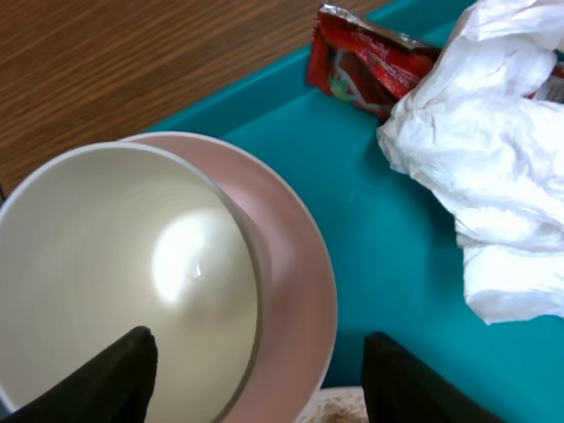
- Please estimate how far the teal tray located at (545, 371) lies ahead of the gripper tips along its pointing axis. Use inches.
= 1.6
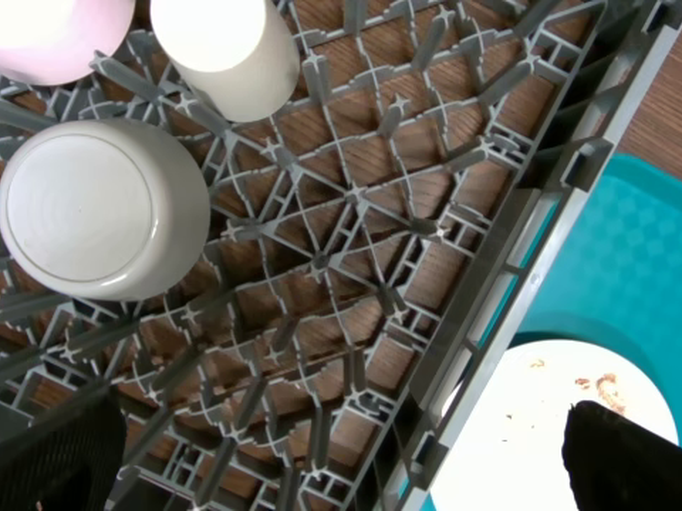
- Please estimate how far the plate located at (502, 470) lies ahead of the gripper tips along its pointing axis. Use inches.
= 6.9
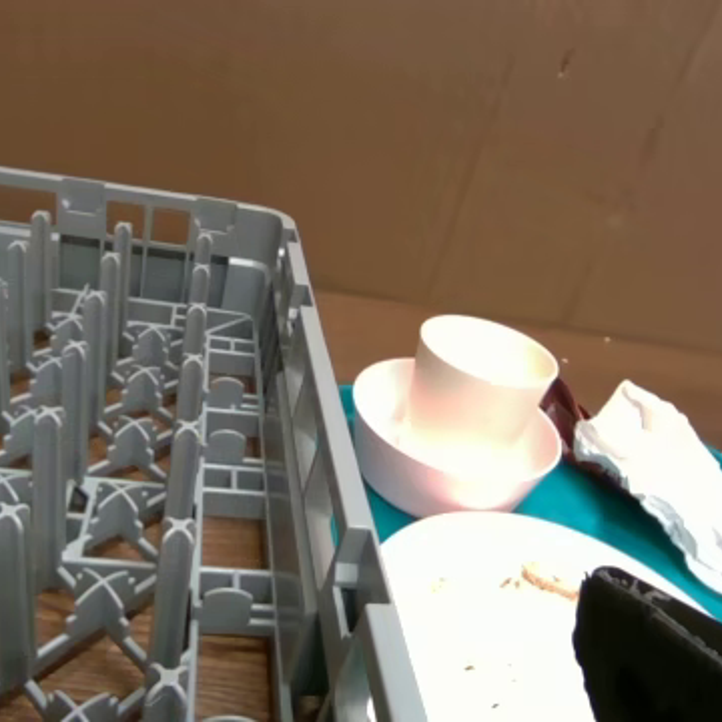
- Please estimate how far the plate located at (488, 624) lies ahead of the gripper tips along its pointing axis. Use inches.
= 5.6
